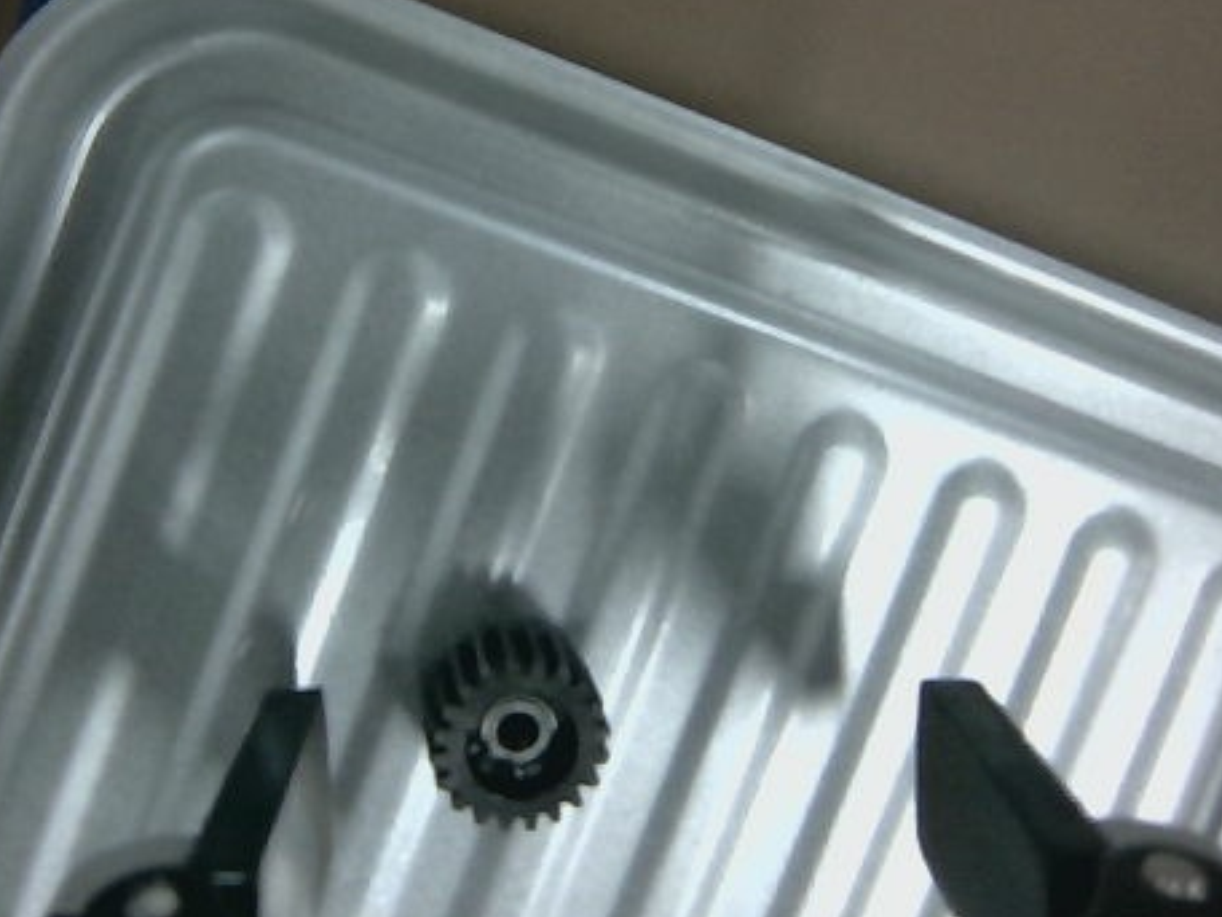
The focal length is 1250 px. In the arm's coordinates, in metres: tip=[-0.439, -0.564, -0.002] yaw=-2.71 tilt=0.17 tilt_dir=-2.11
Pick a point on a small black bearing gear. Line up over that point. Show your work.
Small black bearing gear: pixel (515, 727)
Going straight down, the gripper lands at: (617, 735)
Error right in the picture: about -0.013 m
Error up in the picture: about 0.005 m
Picture right, in the arm's axes = (cos(yaw), sin(yaw)) = (cos(-2.71), sin(-2.71)) = (-0.908, -0.418)
Picture up, in the arm's axes = (-sin(yaw), cos(yaw)) = (0.418, -0.908)
Move = error right * picture right + error up * picture up = -0.013 * (-0.908, -0.418) + 0.005 * (0.418, -0.908) = (0.014, 0.001) m
Target = tip + move = (-0.439, -0.564) + (0.014, 0.001) = (-0.425, -0.563) m
Distance to move = sqrt(0.014^2 + 0.001^2) = 0.014 m
Lined up to begin with (within 0.02 m)? 0.014 < 0.02, so yes
